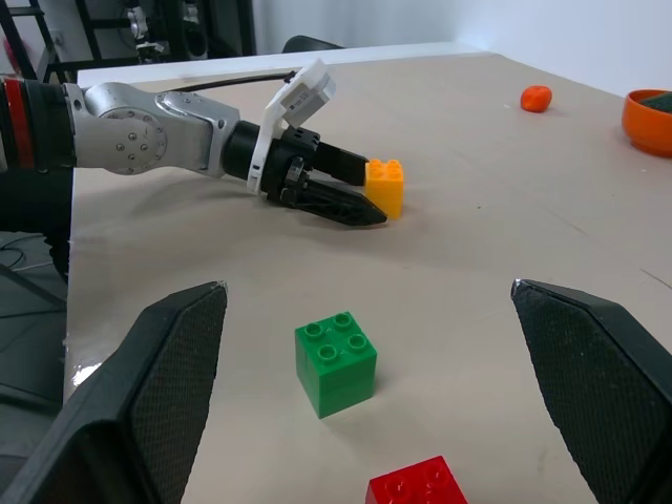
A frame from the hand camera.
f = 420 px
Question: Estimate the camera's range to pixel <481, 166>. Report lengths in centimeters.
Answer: about 44.2 cm

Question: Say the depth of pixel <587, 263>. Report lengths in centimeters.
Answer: about 31.4 cm

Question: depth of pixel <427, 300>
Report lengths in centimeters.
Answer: about 27.5 cm

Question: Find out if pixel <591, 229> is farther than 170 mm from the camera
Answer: yep

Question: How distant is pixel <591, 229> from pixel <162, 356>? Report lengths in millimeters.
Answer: about 382 mm

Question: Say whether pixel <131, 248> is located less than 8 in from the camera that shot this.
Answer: nope

